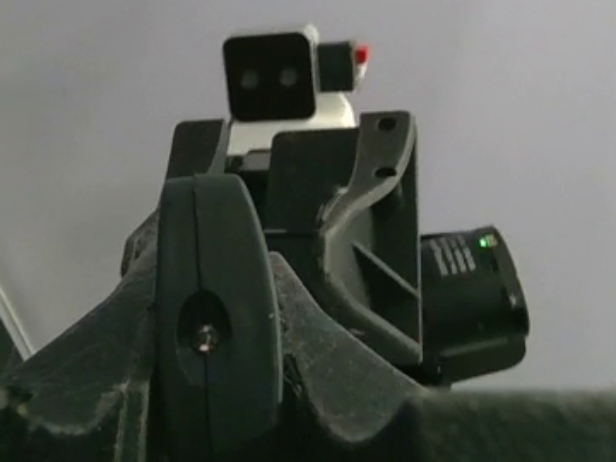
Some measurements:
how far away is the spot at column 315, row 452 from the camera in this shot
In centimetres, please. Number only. 7.4
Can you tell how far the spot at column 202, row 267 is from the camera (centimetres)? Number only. 9.7
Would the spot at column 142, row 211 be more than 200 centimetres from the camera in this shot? no
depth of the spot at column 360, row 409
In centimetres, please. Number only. 7.6
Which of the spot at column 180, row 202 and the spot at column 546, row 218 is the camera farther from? spot at column 546, row 218
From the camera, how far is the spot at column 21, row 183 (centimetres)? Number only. 80.9
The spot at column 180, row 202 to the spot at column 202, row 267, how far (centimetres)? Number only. 1.2
